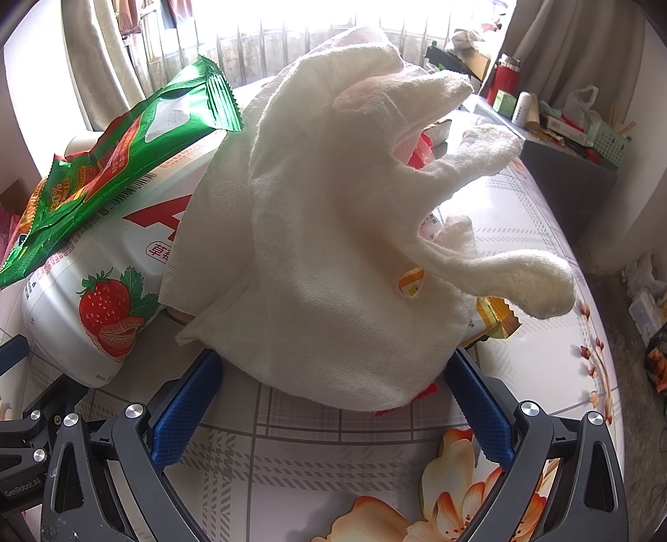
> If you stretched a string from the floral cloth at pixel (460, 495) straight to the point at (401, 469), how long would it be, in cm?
2.8 cm.
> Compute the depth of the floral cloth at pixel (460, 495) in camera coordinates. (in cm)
6.6 cm.
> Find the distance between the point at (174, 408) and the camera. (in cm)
6.8 cm.
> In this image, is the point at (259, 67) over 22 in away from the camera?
Yes.
